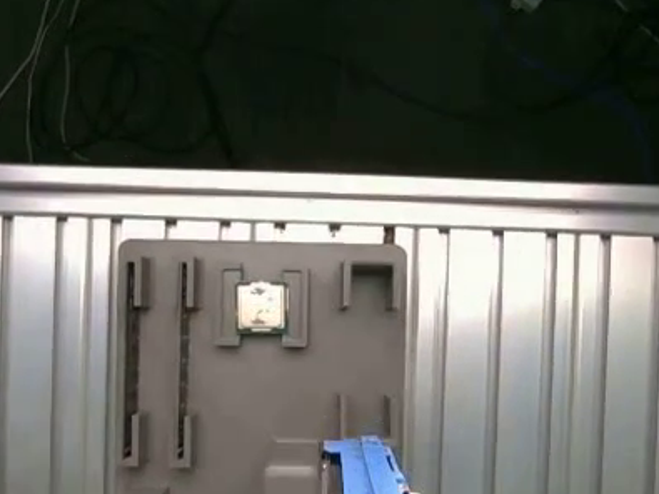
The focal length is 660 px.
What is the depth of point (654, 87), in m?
1.307
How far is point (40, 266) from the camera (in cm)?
47.9
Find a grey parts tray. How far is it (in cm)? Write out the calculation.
Location: (261, 351)
Edge pixels: (117, 390), (403, 396)
Size in the image = sqrt((403 - 117)^2 + (396 - 390)^2) = 286 px
Real size ≈ 20.0 cm
Depth = focal length * real size / size in the image = 660 * 20.0 / 286 = 46.2 cm
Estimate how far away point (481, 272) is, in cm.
48.3
